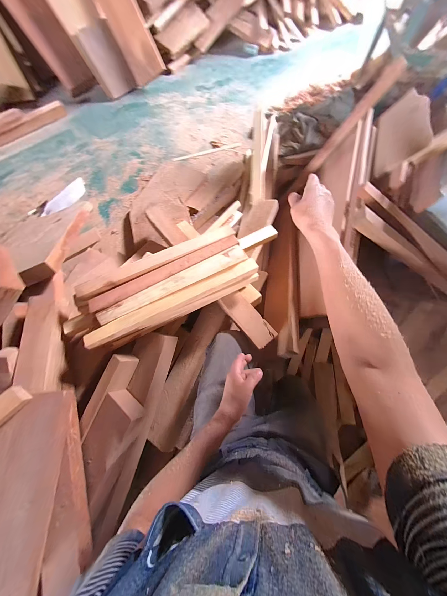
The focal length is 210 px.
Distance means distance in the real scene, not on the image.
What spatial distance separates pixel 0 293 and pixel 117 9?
2.16 metres

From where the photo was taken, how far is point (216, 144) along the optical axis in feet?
4.57

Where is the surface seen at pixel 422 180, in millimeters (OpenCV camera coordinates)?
(709, -419, 735)

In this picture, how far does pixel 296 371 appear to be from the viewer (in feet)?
2.93

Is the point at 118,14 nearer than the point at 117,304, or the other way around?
the point at 117,304

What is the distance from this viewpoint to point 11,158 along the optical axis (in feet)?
4.70

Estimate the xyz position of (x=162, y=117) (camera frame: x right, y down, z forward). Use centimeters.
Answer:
(-44.5, -132.7, 152.0)

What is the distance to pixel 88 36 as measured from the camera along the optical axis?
1442mm

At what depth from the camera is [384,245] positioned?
651 millimetres

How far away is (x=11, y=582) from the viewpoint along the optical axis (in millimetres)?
373

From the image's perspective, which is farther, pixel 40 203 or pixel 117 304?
pixel 40 203

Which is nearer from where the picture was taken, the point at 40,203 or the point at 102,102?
the point at 40,203

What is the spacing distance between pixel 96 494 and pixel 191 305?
20.89 inches

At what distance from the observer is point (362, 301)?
0.965ft

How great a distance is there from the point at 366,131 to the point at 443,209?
0.41 metres

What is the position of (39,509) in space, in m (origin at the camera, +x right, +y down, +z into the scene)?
(-0.371, 0.427, 0.418)

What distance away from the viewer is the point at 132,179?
1329 millimetres

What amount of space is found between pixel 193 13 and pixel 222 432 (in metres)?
2.74

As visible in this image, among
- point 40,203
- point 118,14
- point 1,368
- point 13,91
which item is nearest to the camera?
point 1,368

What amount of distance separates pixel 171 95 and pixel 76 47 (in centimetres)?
65.0

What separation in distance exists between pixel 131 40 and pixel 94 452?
2.38m

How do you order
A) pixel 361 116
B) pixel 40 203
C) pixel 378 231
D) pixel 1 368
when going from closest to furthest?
pixel 1 368
pixel 378 231
pixel 361 116
pixel 40 203

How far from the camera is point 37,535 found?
40.5cm
